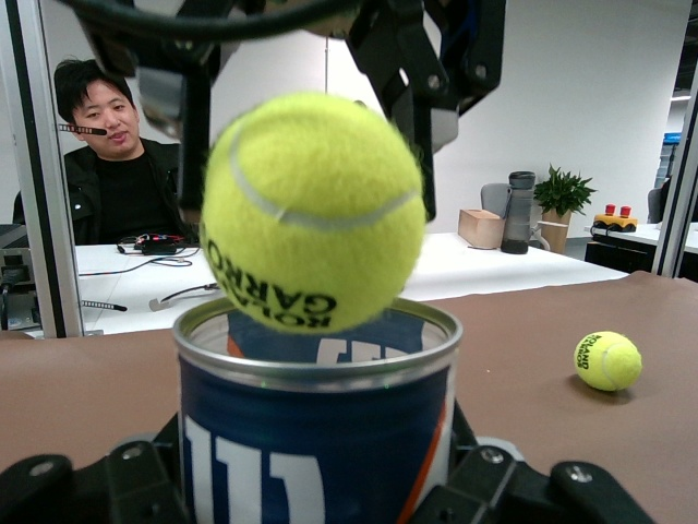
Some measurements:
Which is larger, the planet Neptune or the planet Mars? Neptune
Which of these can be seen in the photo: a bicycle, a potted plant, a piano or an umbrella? Plant
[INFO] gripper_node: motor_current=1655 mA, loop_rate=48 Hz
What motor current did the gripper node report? 1655 mA
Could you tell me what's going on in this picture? A robotic gripper holds a yellow-green tennis ball over an open blue can, with another ball on the brown surface and a person sitting in the background.
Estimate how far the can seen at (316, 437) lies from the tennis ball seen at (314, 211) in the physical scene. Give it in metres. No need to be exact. 0.05m.
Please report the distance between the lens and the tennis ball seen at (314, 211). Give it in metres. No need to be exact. 0.09m.
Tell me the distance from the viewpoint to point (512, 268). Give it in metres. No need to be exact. 1.07m.
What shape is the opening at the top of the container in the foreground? Round
